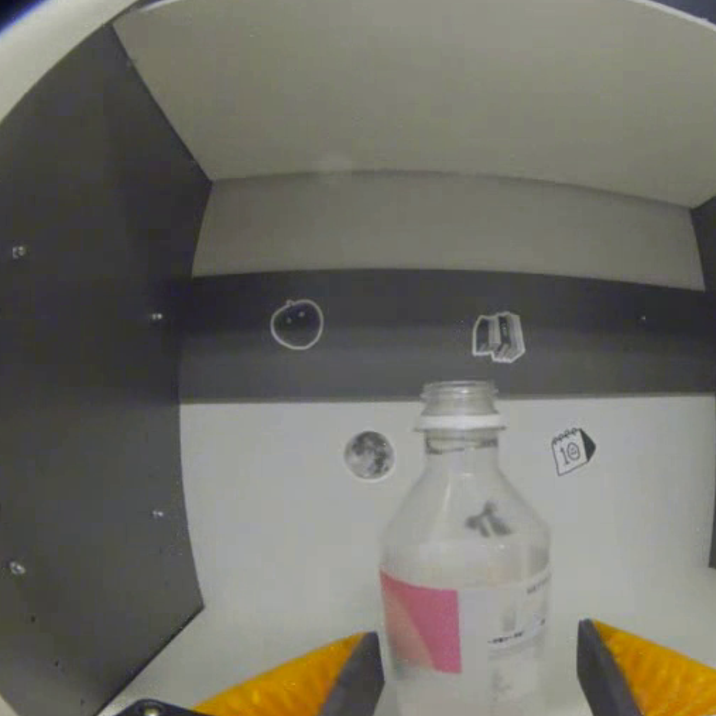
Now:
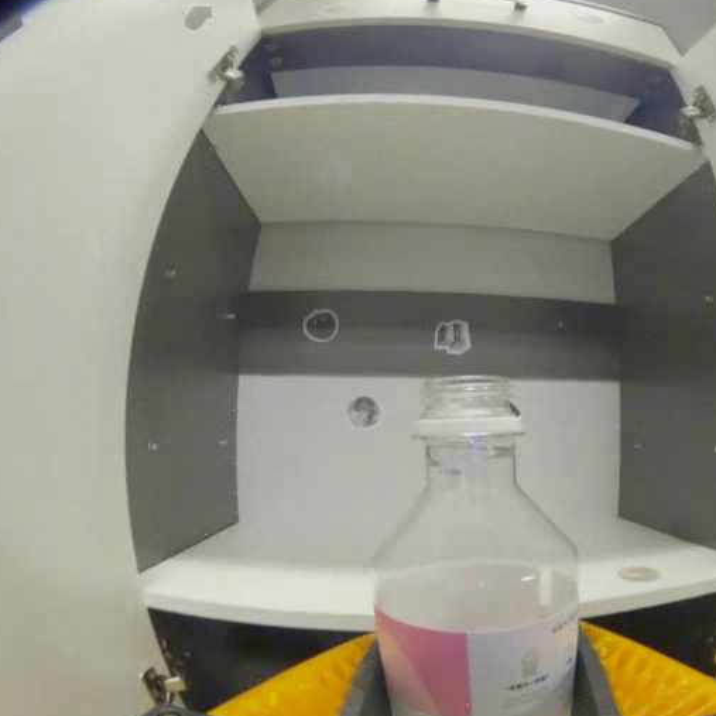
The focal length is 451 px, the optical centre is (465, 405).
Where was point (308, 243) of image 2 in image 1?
[277, 207]
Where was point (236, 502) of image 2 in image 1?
[197, 584]
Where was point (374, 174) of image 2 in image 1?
[376, 91]
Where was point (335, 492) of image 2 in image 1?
[336, 572]
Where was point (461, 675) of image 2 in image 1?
moved
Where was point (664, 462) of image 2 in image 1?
out of view
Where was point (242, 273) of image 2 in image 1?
[179, 251]
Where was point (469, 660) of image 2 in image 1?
moved
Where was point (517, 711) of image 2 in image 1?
moved
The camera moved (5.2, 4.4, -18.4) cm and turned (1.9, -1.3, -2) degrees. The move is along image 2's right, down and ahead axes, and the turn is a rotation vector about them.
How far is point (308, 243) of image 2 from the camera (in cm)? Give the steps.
Same point in image 1: (277, 207)
Lens distortion: too large to triangulate
Depth by eye: about 53.7 cm
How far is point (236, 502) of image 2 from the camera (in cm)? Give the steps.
Same point in image 1: (197, 584)
Lens distortion: too large to triangulate
Depth by eye: about 49.3 cm
